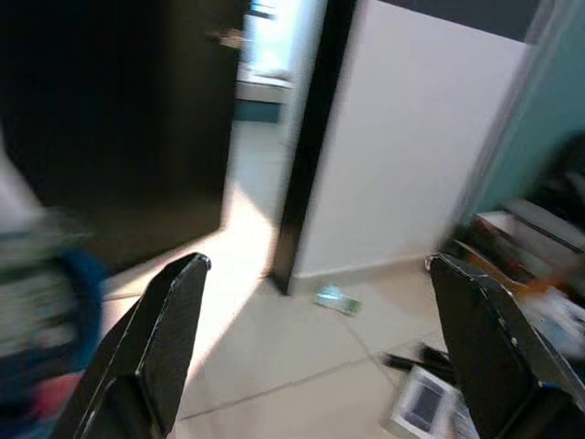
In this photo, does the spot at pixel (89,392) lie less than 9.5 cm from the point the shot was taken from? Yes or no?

Yes.

